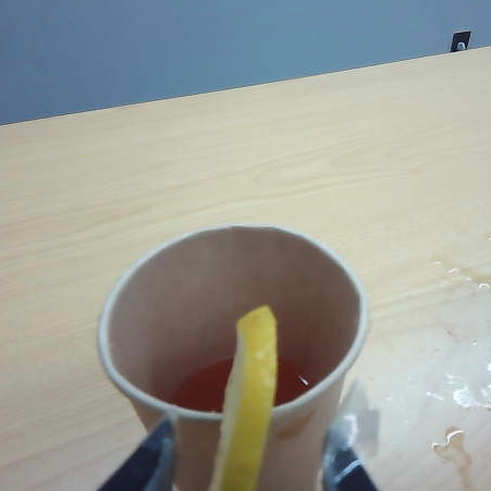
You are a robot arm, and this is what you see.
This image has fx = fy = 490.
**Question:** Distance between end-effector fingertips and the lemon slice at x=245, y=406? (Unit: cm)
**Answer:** 1.2 centimetres

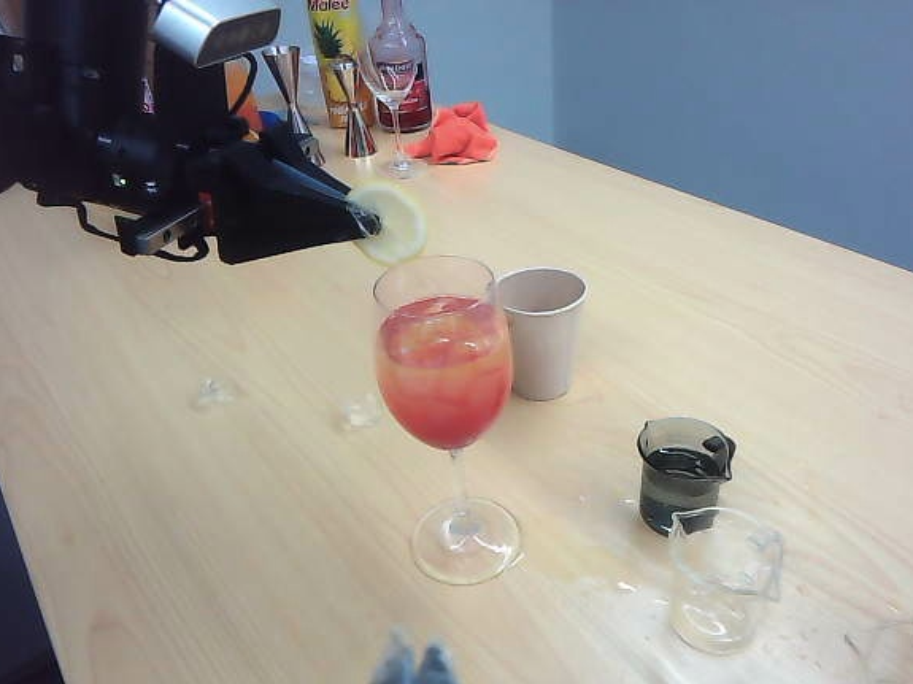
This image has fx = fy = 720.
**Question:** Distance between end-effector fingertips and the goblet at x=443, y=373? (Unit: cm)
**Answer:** 27.4 centimetres

